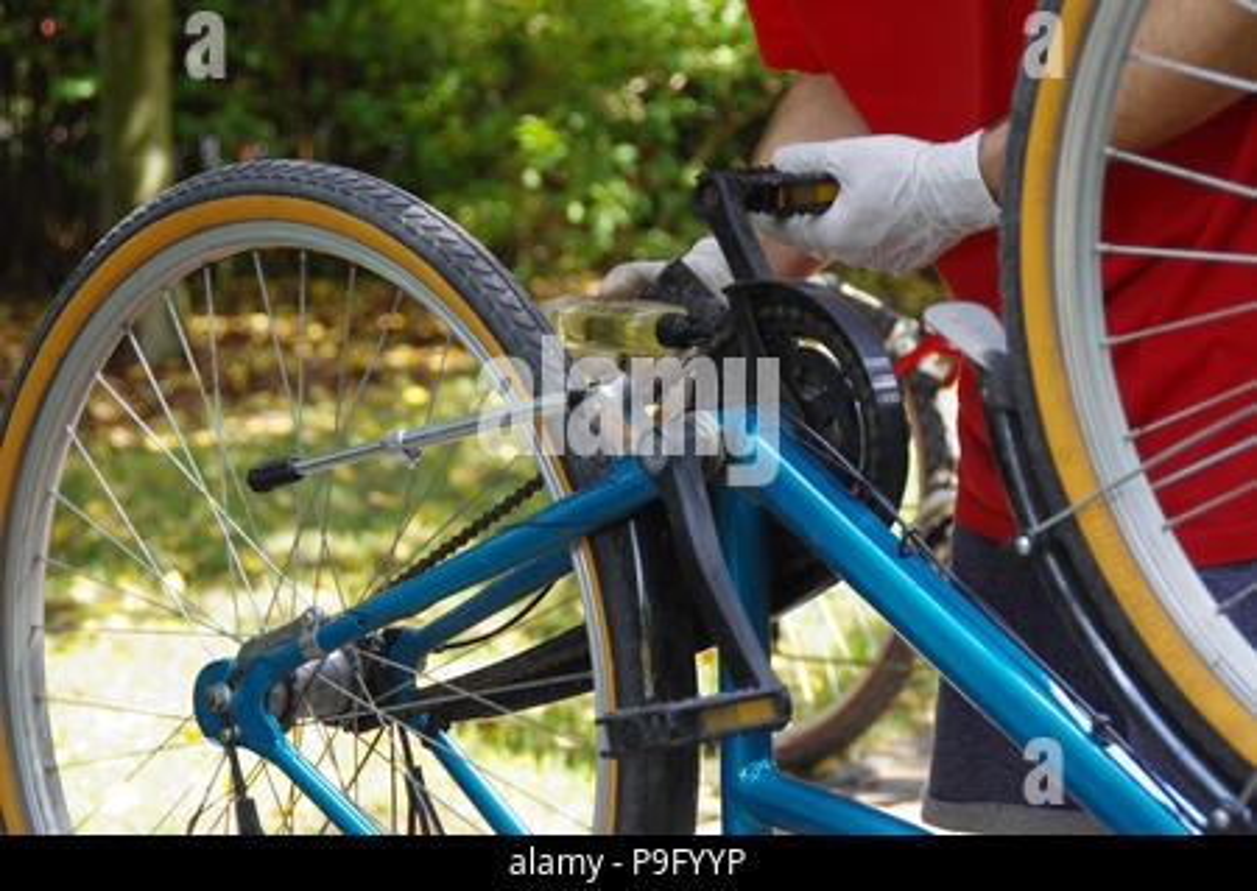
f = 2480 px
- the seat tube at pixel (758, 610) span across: 0.1 ft
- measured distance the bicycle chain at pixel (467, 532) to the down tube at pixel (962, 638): 1.4 ft
